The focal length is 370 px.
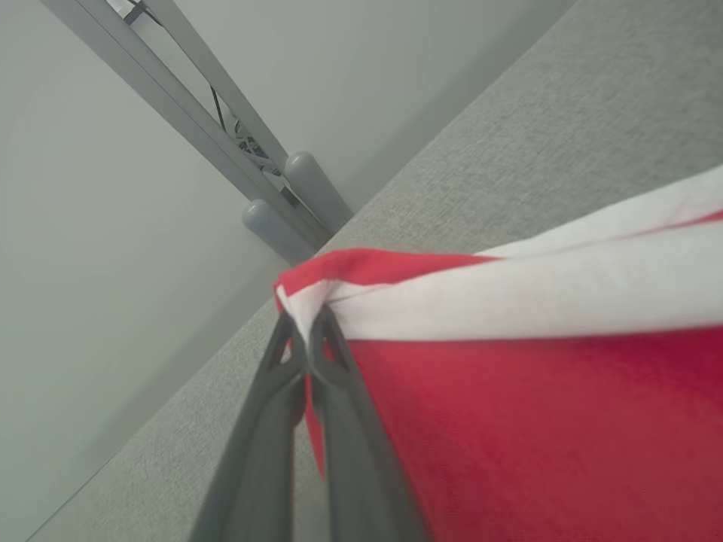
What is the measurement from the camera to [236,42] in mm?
297

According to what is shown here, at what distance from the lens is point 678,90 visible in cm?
17.5

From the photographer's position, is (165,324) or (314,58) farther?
(165,324)

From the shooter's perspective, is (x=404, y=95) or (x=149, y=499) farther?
(x=404, y=95)

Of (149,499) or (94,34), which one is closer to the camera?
(149,499)

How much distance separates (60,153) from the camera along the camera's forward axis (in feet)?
0.849

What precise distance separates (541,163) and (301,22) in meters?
0.258

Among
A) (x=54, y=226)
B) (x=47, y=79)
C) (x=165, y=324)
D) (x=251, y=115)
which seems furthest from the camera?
(x=165, y=324)

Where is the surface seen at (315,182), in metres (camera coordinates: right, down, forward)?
(-0.054, -0.102, 0.430)

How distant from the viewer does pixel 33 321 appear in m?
0.315

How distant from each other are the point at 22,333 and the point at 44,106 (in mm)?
219

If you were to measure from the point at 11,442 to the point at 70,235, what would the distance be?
28.0cm

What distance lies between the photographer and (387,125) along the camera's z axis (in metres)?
0.444

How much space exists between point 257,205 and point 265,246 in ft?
0.192

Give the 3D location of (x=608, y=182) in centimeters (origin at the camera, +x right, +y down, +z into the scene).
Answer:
(10.2, -3.7, 16.6)

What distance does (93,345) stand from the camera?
0.371 m

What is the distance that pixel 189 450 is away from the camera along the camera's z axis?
0.190m

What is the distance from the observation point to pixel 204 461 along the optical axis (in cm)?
18.2

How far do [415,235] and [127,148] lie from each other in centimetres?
25.6

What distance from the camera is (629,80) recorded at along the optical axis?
7.39 inches

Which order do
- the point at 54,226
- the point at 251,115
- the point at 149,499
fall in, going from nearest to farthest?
the point at 149,499, the point at 54,226, the point at 251,115

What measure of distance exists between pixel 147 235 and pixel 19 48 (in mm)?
176

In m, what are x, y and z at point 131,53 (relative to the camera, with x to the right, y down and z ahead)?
(-0.173, -0.165, 0.256)
